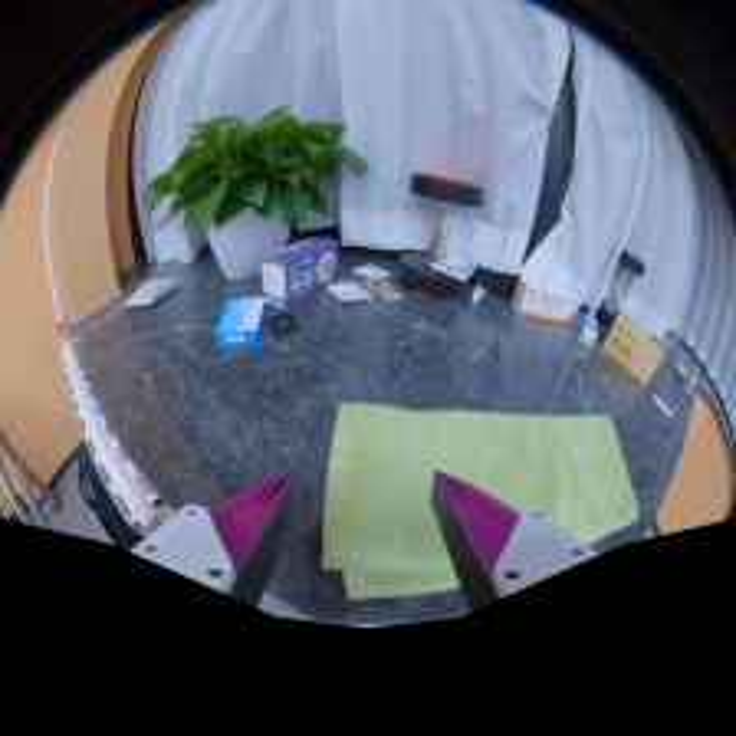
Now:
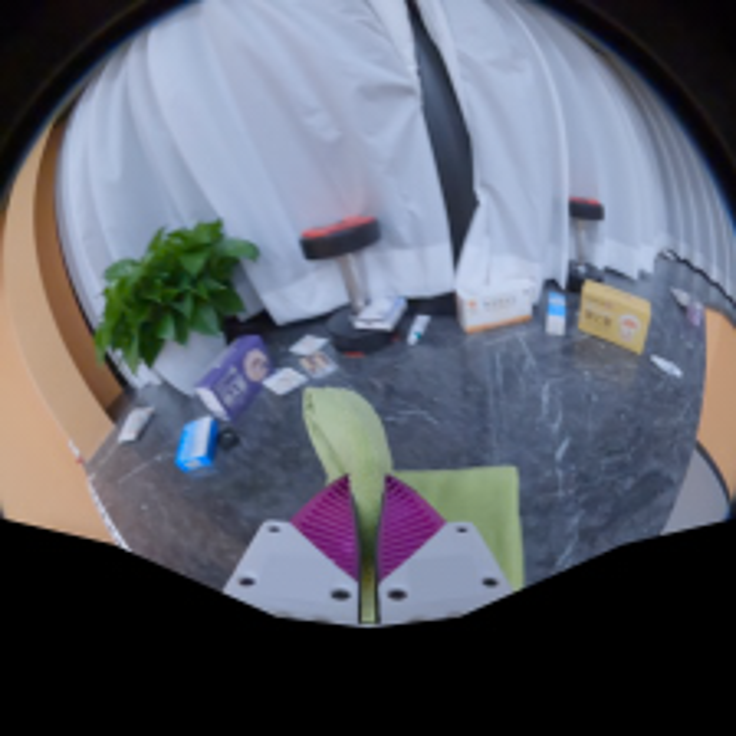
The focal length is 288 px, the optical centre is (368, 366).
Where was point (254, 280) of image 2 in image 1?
[343, 195]
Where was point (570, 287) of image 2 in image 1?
[598, 317]
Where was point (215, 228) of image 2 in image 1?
[336, 130]
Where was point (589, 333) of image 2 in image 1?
[610, 355]
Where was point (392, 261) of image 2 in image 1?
[475, 230]
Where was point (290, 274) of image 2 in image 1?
[381, 202]
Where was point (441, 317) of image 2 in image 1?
[496, 294]
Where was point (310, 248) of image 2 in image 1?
[422, 183]
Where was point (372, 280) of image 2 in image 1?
[451, 240]
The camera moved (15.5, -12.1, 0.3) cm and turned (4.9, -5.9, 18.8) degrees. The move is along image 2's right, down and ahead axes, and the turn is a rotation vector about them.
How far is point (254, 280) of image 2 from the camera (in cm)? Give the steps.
Same point in image 1: (343, 195)
Lens distortion: too large to triangulate
Estimated depth ≈ 63.1 cm
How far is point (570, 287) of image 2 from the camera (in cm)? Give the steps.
Same point in image 1: (598, 317)
Lens distortion: too large to triangulate
Estimated depth ≈ 63.5 cm
